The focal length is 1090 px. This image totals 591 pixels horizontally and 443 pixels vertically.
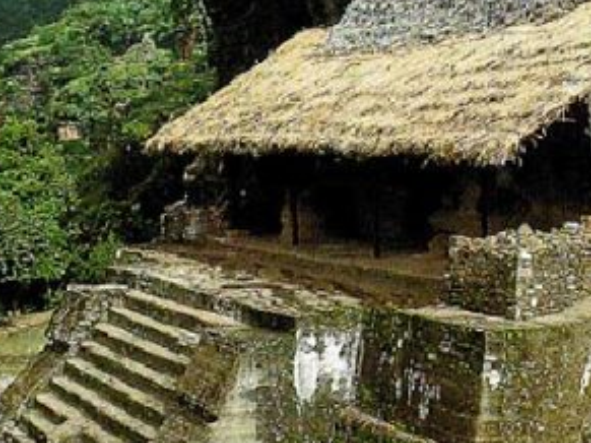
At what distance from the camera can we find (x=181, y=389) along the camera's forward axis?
9.23 metres

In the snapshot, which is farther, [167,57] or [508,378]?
[167,57]

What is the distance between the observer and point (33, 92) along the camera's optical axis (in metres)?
36.9

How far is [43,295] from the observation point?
23.8m

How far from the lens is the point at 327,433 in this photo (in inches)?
331

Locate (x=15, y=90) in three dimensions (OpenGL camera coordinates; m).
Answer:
(-9.12, 4.30, -36.81)

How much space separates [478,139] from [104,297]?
5361 millimetres

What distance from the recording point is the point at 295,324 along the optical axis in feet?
28.8

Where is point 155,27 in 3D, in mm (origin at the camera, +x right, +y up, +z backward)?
(-5150, 7212, -41267)

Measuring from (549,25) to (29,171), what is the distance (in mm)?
20177

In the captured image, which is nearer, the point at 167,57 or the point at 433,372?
the point at 433,372

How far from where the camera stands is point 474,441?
6775 mm

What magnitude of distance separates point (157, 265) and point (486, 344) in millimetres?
7014

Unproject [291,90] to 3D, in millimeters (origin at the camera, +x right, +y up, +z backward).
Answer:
(-37, 1624, -13609)

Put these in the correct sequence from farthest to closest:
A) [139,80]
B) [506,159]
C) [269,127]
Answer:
[139,80]
[269,127]
[506,159]

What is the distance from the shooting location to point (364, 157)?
10.2 meters

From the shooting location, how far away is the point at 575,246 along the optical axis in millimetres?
8024

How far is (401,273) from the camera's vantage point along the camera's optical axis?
1118cm

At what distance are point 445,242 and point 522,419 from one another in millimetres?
5002

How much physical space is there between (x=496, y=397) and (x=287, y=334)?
8.01ft

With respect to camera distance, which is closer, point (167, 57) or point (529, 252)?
point (529, 252)

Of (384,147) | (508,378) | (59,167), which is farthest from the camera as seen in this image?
(59,167)

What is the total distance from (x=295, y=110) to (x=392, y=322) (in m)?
5.12
